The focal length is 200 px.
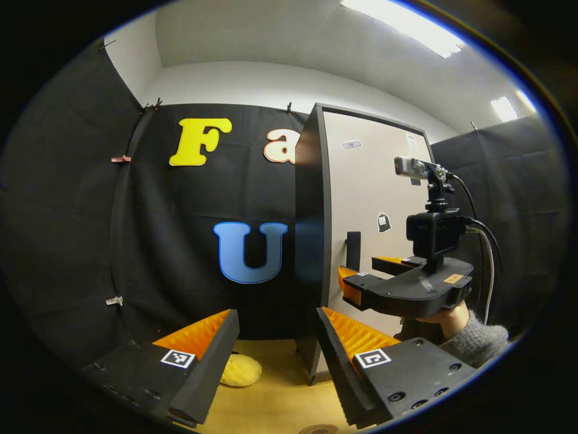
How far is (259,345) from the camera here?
0.686 meters

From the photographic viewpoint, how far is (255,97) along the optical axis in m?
0.957

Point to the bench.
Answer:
(284, 391)

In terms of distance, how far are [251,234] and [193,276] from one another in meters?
0.325

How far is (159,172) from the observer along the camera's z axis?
0.706m

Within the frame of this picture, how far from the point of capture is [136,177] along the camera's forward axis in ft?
2.195

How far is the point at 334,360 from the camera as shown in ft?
0.248

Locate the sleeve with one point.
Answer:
[473, 342]

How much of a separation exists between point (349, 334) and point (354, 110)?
1.856 feet

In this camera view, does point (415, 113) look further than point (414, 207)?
Yes

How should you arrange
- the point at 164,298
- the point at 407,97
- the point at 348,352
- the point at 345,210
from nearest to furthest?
the point at 348,352 → the point at 345,210 → the point at 164,298 → the point at 407,97

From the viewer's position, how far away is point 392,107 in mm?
1181

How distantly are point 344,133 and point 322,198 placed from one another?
201 mm

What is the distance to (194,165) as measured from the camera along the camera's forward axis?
0.758 m

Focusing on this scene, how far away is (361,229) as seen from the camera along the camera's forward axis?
0.404 metres

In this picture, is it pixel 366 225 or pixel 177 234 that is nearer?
pixel 366 225

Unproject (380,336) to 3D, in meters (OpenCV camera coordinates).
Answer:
(0.058, 0.082, 0.087)

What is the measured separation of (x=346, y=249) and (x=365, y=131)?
34.5 centimetres

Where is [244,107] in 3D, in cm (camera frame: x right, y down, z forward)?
(-23.0, -68.4, 88.0)
